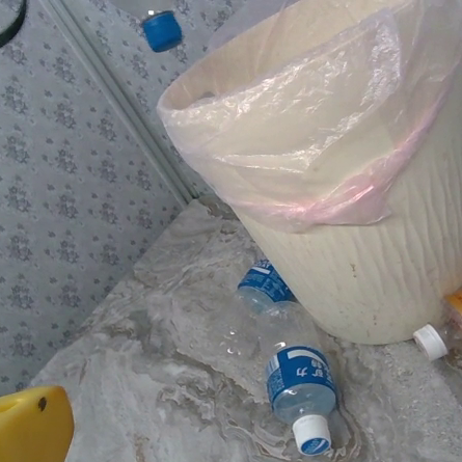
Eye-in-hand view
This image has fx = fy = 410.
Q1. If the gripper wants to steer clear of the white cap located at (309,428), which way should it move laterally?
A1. Left.

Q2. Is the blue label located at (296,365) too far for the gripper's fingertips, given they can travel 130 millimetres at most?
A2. Yep.

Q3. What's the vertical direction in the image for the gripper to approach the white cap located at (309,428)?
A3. Down.

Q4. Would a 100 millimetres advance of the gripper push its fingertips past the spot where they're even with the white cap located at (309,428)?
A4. Nope.

